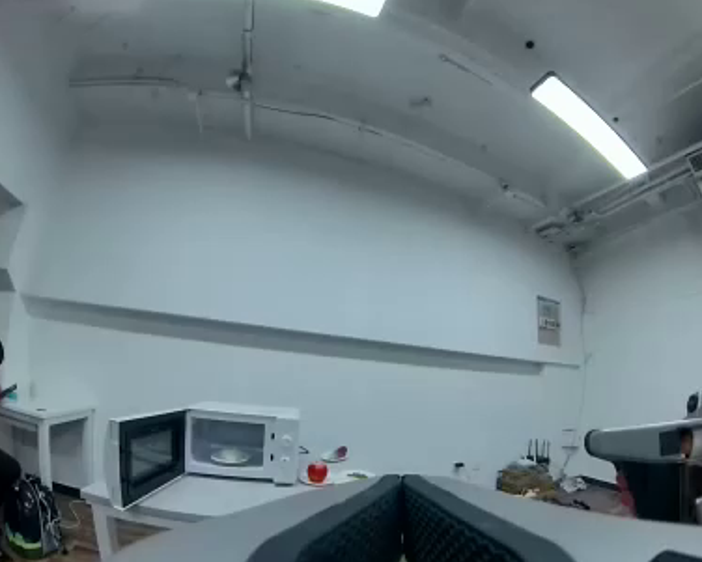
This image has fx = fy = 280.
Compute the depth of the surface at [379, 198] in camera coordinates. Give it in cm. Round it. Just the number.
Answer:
257
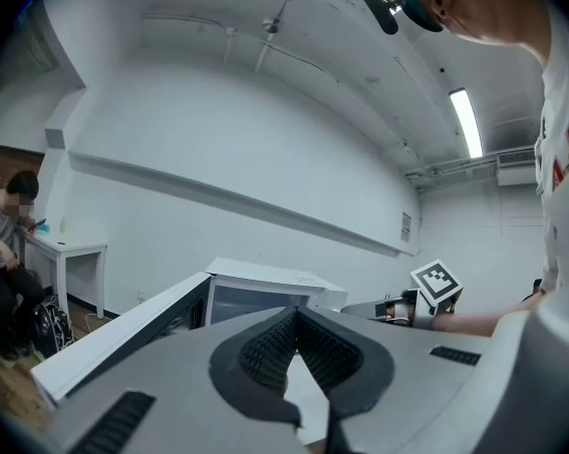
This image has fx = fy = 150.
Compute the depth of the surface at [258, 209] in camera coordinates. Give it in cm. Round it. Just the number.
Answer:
154
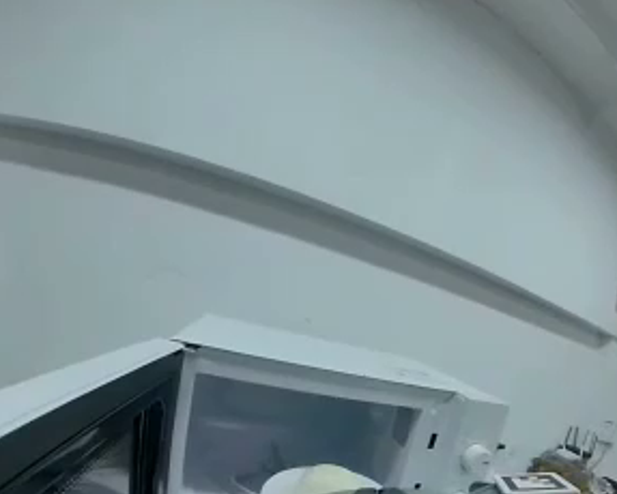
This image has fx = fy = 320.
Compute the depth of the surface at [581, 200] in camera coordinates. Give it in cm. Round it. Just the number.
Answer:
186
